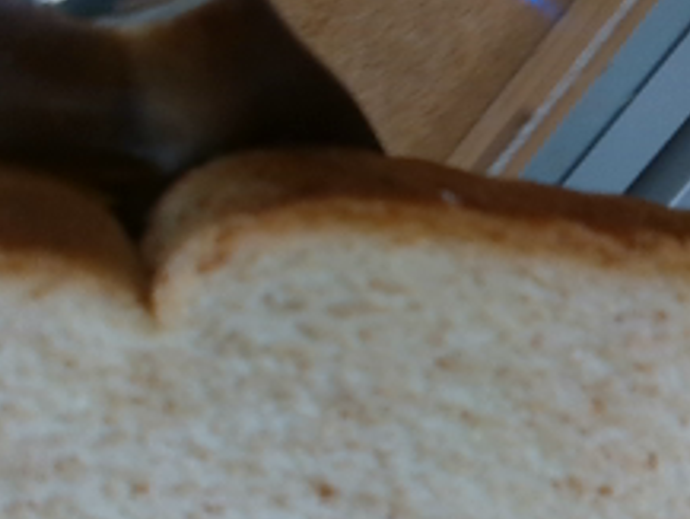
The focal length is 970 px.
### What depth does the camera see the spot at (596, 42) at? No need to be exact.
25cm

